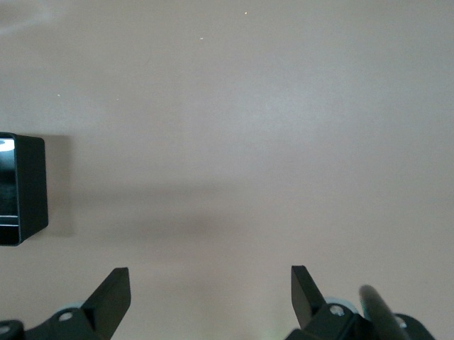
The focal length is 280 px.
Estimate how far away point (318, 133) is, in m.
0.641
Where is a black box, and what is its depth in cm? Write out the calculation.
Pixel: (24, 217)
Edges: (24, 136), (24, 240)
Span in pixels = 240 - 136 = 104 px
Actual span ≈ 22.5 cm
Depth = focal length · actual span / span in pixels = 280 · 22.5 / 104 = 60.6 cm
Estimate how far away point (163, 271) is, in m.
0.692
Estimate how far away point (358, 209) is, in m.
0.658
